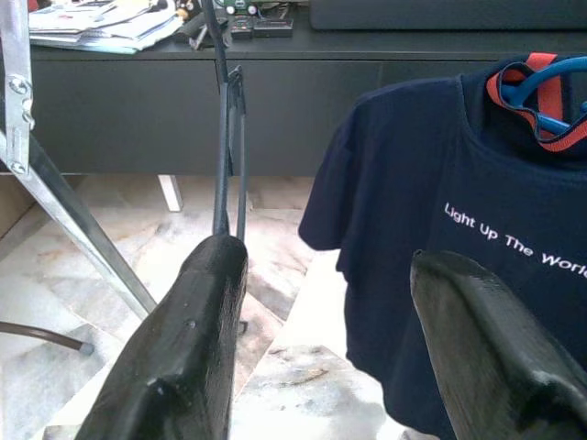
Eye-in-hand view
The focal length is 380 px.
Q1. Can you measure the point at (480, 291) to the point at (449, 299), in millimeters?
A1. roughly 7 mm

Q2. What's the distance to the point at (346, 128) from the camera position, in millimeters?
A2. Roughly 401 mm from the viewpoint.

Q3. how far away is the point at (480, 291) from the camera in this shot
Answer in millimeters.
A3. It's about 72 mm away.

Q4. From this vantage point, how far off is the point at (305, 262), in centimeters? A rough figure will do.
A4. 115 cm or so.

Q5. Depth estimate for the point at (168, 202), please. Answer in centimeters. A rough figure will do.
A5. I'd estimate 131 cm.

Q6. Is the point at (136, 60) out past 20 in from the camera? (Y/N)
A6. Y

